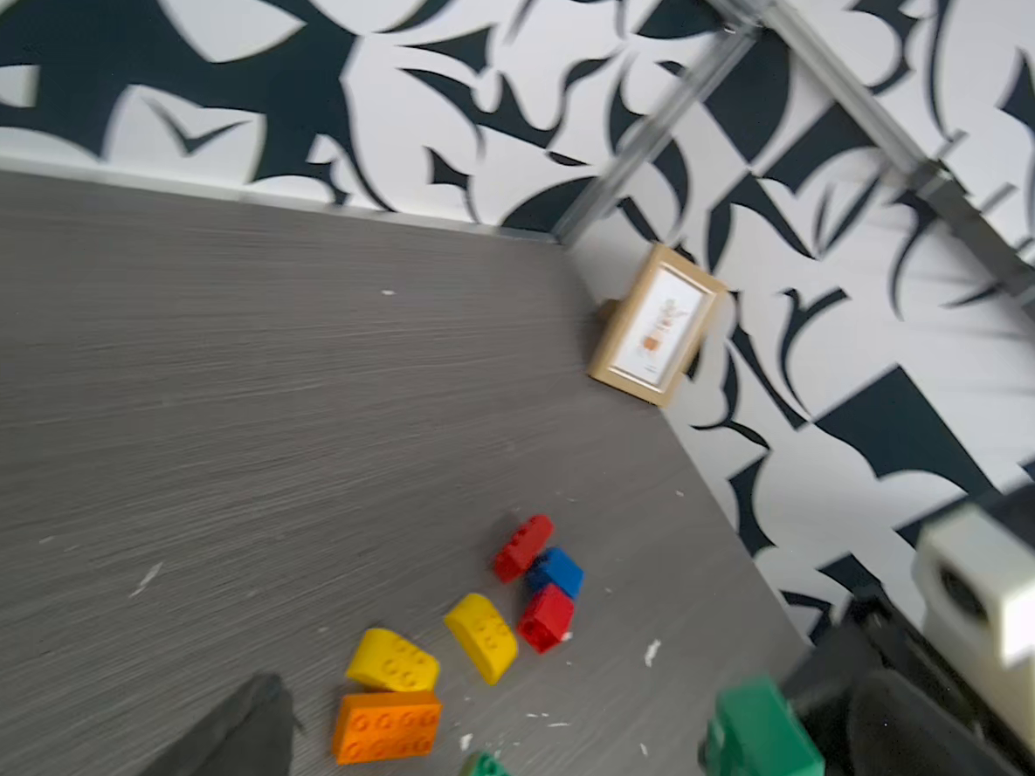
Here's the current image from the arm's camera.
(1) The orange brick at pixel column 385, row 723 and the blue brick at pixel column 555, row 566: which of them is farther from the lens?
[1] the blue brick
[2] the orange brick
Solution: 1
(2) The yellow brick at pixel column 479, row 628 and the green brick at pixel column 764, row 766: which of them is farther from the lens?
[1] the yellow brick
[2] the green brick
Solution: 1
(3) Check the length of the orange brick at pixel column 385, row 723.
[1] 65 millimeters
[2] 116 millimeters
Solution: 1
